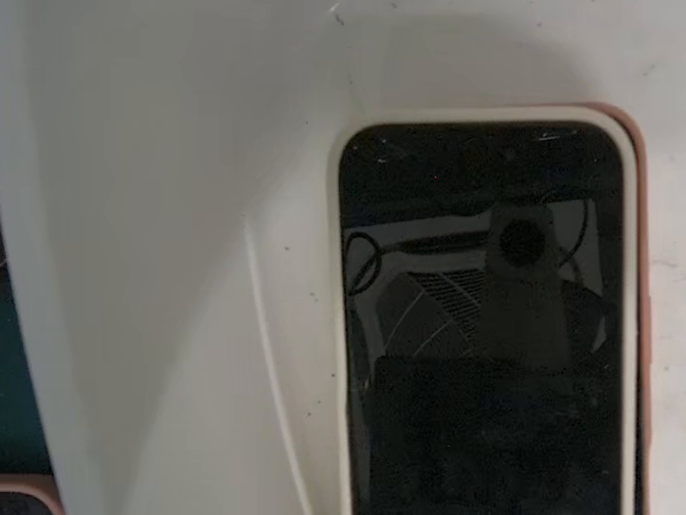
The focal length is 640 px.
depth of the cream-cased phone near (481, 418)
Options: 15.3 cm | 10.2 cm
15.3 cm

please estimate depth for the spot at pixel (56, 390)
Options: 7.4 cm | 13.2 cm | 23.6 cm
13.2 cm

Distance of the spot at pixel (602, 474) from camera < 10 cm?
Options: Yes | No
No

